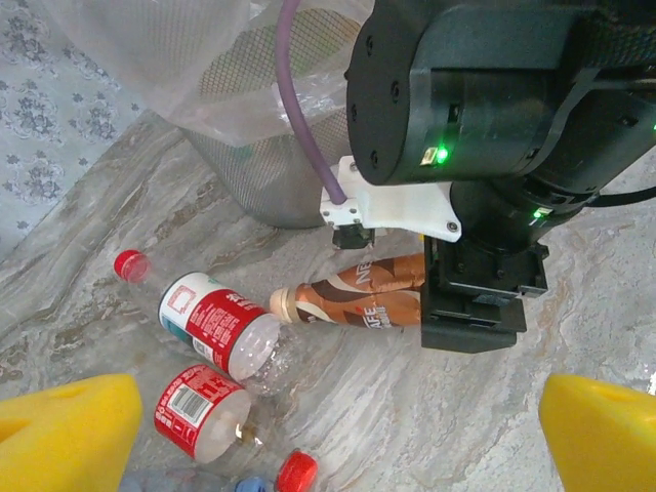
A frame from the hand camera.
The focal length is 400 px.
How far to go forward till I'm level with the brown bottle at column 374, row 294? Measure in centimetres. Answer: 20.6 cm in the pointing direction.
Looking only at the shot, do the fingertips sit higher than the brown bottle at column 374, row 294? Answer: No.
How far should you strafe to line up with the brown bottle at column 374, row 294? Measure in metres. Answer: Should be 0.030 m right.
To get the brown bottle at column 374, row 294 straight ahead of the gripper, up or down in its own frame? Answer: Shift down.
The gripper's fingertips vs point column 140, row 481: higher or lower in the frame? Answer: The gripper's fingertips are higher in the frame.
